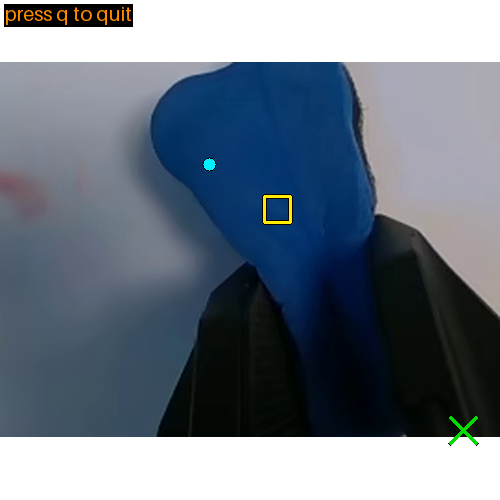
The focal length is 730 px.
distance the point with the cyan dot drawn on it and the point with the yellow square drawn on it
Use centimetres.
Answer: 1.5 centimeters.
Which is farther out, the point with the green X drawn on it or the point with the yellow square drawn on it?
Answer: The point with the yellow square drawn on it.
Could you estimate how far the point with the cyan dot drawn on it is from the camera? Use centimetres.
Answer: 12.7 centimeters.
